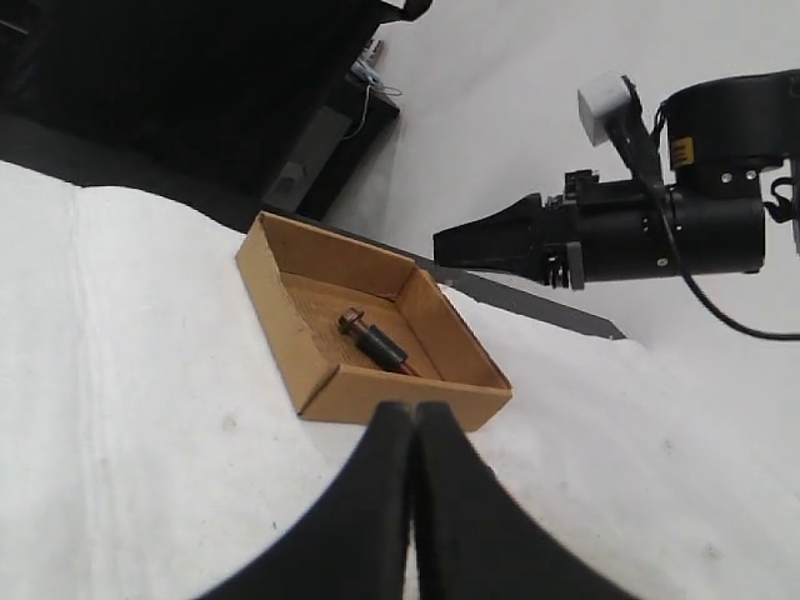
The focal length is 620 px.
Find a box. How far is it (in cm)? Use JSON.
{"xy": [301, 338], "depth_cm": 34.2}
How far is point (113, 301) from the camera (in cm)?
32.5
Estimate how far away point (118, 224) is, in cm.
38.5
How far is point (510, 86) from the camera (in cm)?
124.8
